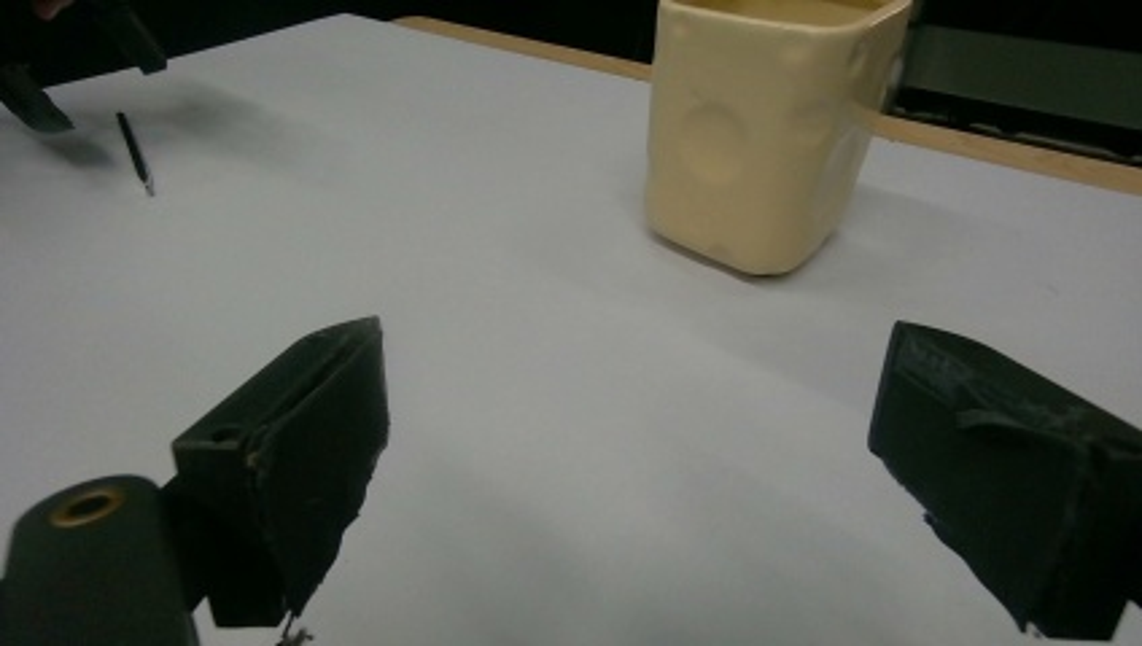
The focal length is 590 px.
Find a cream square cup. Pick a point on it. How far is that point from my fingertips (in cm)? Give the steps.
Where the fingertips would meet: pixel (616, 356), depth ≈ 11.2 cm
Cream square cup: pixel (774, 68), depth ≈ 20.9 cm
Forward = object depth - fingertip depth = 20.9 - 11.2 = 9.7 cm
Right of the fingertips ≈ 6.5 cm
Down from the fingertips ≈ -9.7 cm
Distance = √(forward² + right² + down²) = √(9.7² + 6.5² + (-9.7)²) = 15.2 cm
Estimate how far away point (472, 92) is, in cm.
46.8
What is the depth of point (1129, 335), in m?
0.241
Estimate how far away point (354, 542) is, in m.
0.179
